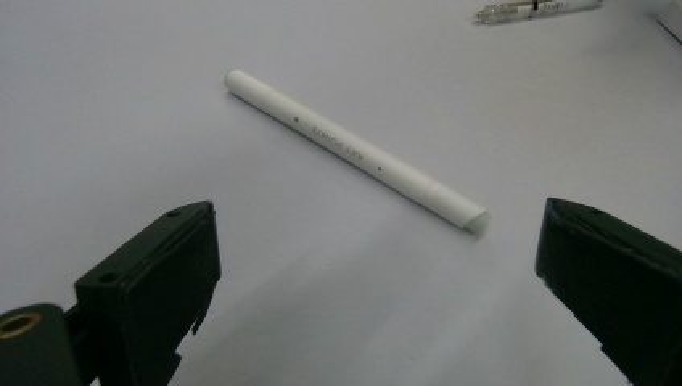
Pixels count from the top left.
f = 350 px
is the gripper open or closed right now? The gripper is open, with a wide gap between its fingers.
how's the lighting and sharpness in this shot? Rather dim, slightly soft and grainy
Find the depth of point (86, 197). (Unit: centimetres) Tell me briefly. The picture puts point (86, 197) at a depth of 14.1 cm.
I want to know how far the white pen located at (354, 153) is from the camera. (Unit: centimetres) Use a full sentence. The white pen located at (354, 153) sits 16.0 cm from the camera.
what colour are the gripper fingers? The gripper fingers are black.
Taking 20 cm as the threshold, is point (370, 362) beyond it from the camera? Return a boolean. False
